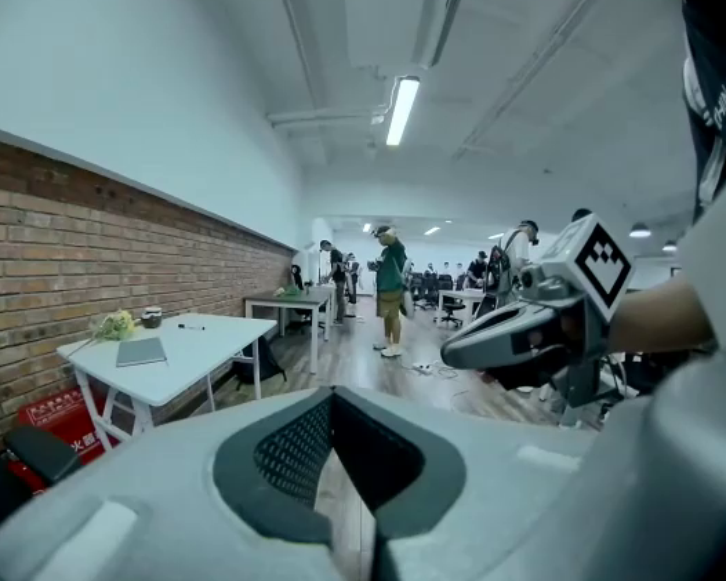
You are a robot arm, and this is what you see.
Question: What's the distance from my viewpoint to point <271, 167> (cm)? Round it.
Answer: 207 centimeters.

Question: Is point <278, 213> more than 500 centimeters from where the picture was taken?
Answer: Nope.

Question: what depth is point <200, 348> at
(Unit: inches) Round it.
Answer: 23 inches.

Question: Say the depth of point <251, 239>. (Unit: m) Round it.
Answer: 2.04 meters.

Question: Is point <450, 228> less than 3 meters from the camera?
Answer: Nope.

